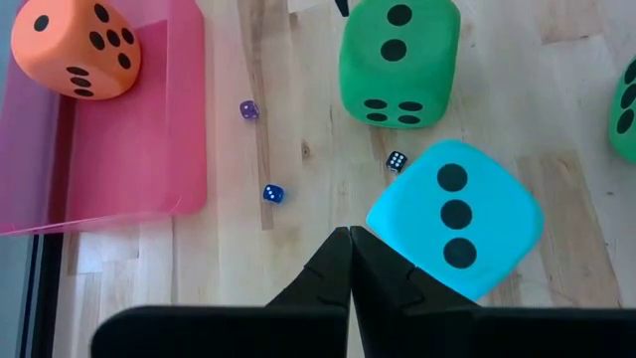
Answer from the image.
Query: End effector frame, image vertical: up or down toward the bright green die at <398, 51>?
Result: Up, in its own frame.
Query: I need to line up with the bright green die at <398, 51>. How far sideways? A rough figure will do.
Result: From here, 0.04 metres to the right.
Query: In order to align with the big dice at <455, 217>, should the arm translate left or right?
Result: My answer: right.
